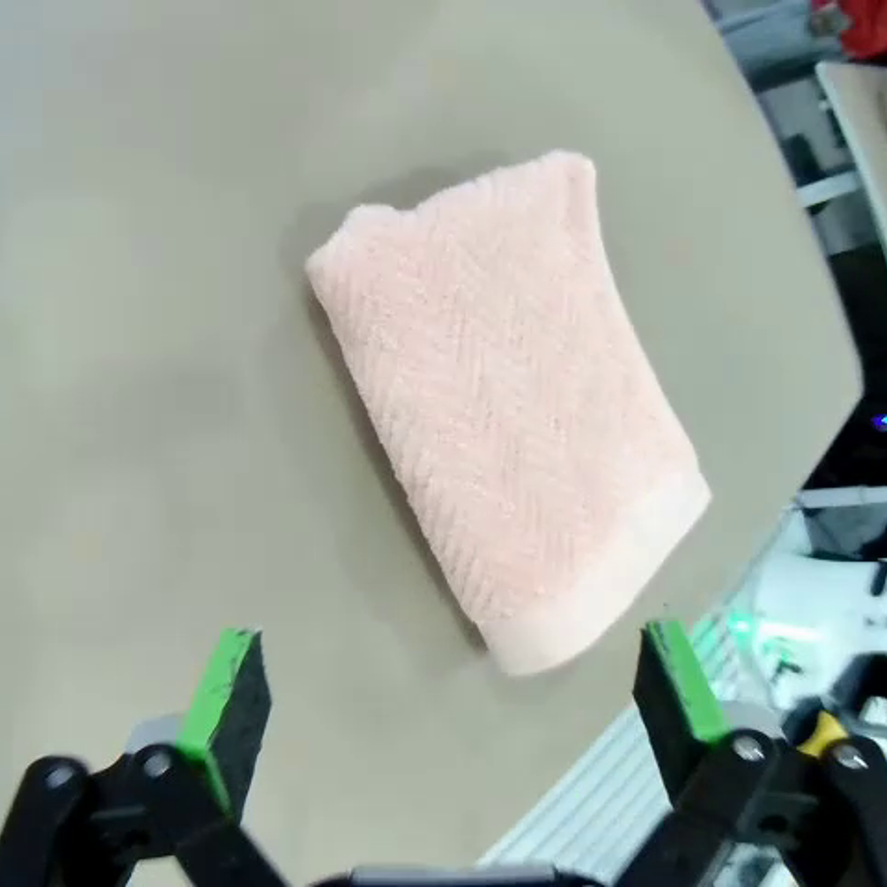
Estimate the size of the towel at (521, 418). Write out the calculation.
Real size ≈ 25.7 cm
Edge pixels: (440, 192), (600, 639)
Size in pixels = √((600 - 440)² + (639 - 192)²) = 475 px
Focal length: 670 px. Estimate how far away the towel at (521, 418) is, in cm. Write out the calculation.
Distance from the camera = focal length · real size / size in pixels = 670 · 25.7 / 475 = 36.3 cm
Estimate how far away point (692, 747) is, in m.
0.110
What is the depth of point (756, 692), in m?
0.776
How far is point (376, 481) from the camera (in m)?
0.359
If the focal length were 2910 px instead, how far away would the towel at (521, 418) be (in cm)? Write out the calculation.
Distance from the camera = focal length · real size / size in pixels = 2910 · 25.7 / 475 = 157.4 cm
